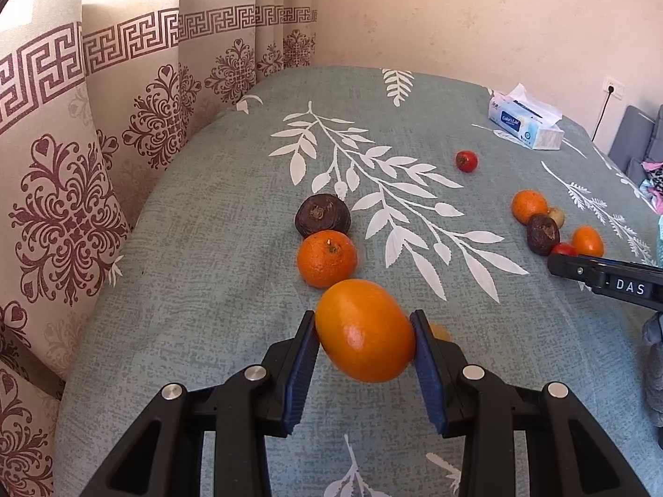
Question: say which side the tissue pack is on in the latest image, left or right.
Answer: Right

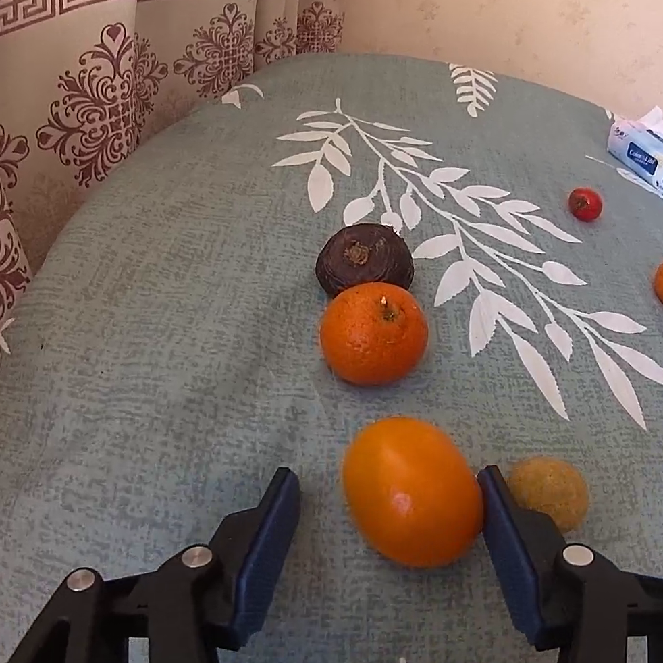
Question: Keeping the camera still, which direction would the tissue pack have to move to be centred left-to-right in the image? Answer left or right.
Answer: Left

